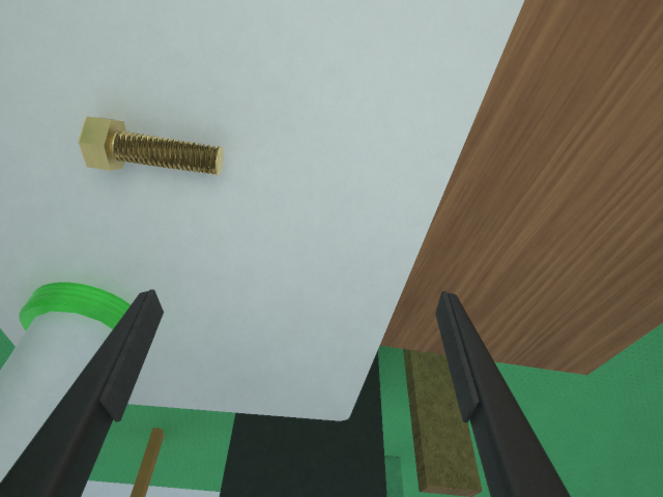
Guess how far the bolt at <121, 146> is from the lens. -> About 20.2 centimeters.
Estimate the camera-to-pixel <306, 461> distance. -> About 146.7 centimeters.
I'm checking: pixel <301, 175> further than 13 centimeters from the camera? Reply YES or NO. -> YES.
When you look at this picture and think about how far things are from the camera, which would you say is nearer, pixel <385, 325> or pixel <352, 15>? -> Pixel <352, 15>.
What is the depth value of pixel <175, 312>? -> About 33.4 centimeters.
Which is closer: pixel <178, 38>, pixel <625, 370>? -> Pixel <178, 38>.
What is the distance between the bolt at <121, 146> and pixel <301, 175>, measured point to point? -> About 9.5 centimeters.
